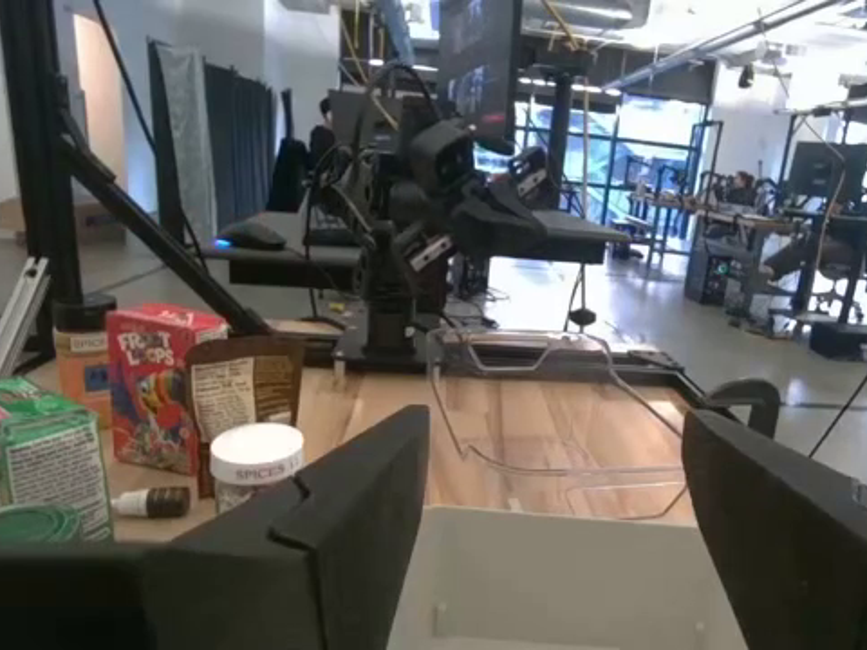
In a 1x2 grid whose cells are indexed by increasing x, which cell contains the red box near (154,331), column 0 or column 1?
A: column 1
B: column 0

B: column 0

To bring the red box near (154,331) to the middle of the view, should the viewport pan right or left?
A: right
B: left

B: left

